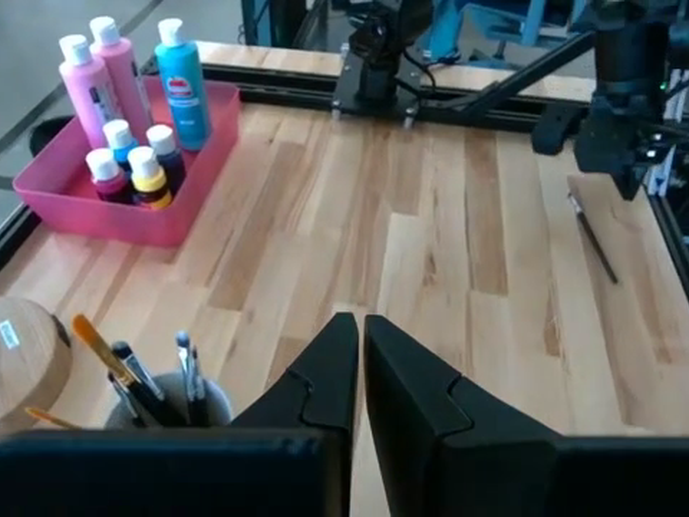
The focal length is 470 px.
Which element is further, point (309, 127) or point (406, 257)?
point (309, 127)

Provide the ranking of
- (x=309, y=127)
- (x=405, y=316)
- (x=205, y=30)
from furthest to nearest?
(x=205, y=30), (x=309, y=127), (x=405, y=316)

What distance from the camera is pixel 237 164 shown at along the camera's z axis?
24.42 inches

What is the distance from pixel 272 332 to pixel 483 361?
203 millimetres

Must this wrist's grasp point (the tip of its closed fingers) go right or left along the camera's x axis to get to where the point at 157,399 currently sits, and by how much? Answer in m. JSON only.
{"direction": "left", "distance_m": 0.126}

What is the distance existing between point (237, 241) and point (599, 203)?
0.451 metres

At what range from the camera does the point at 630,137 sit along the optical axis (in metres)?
0.447

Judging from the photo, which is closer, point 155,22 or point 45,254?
point 45,254

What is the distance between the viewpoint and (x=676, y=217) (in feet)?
2.474

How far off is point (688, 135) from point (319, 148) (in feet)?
1.349

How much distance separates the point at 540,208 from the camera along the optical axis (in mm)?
589

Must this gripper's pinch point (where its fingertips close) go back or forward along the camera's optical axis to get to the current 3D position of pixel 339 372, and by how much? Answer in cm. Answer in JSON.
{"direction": "back", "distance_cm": 3.5}

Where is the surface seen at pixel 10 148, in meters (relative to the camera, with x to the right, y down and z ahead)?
(-1.561, -0.514, 2.067)

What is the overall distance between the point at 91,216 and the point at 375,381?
1.618ft

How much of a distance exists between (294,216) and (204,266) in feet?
0.411

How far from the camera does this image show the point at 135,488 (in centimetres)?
3.4

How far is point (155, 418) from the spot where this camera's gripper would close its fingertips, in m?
0.245

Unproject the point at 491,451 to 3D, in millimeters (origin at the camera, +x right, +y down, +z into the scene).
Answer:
(14, 18, 45)

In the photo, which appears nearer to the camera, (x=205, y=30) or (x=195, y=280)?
(x=195, y=280)

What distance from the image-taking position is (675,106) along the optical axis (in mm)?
599

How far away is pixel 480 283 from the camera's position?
1.659ft

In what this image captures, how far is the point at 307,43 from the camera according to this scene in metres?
2.327

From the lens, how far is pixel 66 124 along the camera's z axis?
1.923 feet

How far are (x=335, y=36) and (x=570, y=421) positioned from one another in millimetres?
2489

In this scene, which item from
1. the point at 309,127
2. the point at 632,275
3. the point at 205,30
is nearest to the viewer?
the point at 632,275

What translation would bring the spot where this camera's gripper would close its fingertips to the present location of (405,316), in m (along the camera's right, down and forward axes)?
(0.057, 0.039, 0.363)

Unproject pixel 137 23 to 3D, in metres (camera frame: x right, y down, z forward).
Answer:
(-1.341, -1.516, 2.914)
